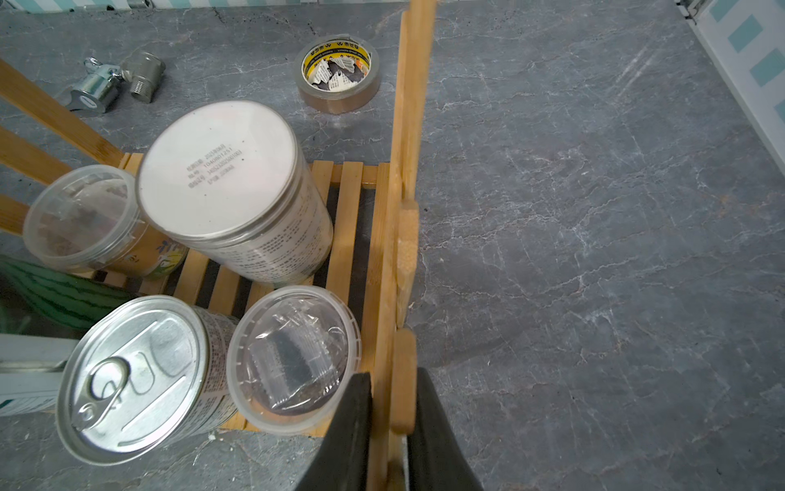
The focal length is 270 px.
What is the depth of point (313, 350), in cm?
14.9
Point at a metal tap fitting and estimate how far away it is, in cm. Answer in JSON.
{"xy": [143, 67], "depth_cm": 32.6}
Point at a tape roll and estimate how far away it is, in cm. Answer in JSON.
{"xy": [331, 93], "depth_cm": 31.1}
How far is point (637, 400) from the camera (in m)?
0.209
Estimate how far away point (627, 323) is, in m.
0.230
